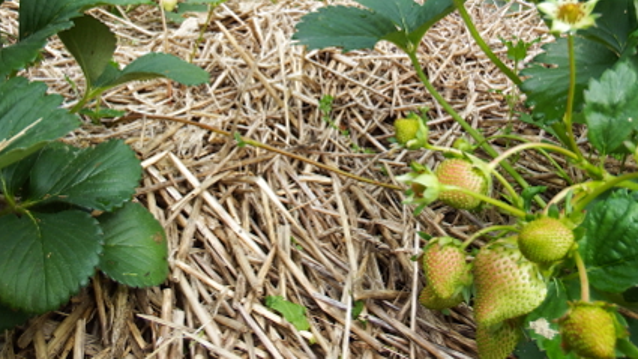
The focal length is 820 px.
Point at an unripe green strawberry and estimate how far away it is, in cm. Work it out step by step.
Pixel: (505, 283)
Opposite edges: (503, 239), (505, 320)
Size in pixels = √((505 − 503)² + (320 − 239)²) = 81 px
Real size ≈ 2.9 cm
Depth = focal length × real size ÷ size in pixels = 820 × 2.9 ÷ 81 = 29.4 cm
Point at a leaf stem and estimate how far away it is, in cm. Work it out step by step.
Pixel: (458, 117)
Opposite edges: (406, 50), (523, 187)
Size in pixels = √((523 − 406)² + (187 − 50)²) = 180 px
Real size ≈ 8.4 cm
Depth = focal length × real size ÷ size in pixels = 820 × 8.4 ÷ 180 = 38.3 cm
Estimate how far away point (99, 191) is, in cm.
34.2
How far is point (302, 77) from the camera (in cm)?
52.2
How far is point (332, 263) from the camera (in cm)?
40.3
